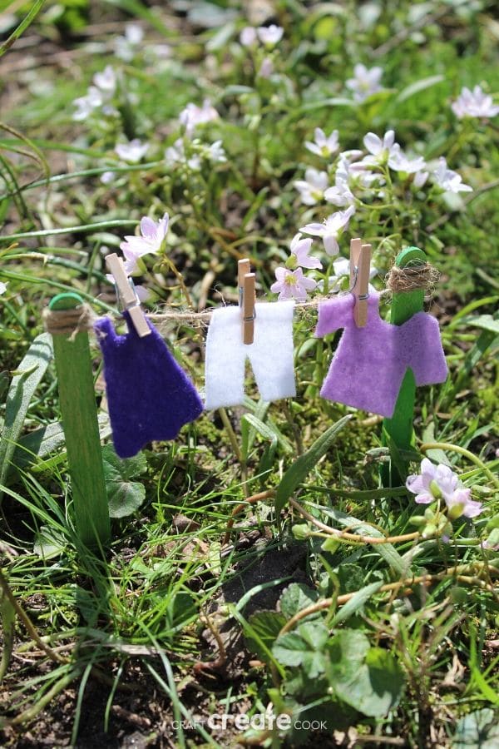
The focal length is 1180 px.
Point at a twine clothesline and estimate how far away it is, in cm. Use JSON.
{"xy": [203, 319], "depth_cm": 33.3}
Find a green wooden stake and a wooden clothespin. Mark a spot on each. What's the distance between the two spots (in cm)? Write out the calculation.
Green wooden stake: pixel (81, 429), depth: about 34.1 cm
Wooden clothespin: pixel (360, 280), depth: about 33.2 cm
Offset in the image plane: about 9.0 cm
Depth offset = 34.1 - 33.2 = 0.9 cm
Straight-line distance = sqrt(offset in the image plane^2 + depth offset^2) = sqrt(9.0^2 + 0.9^2) = 9.0 cm
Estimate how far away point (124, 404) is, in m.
0.326
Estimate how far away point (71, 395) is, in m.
0.335
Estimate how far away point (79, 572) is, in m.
0.356
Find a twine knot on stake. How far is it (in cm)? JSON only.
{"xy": [412, 278], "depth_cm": 34.1}
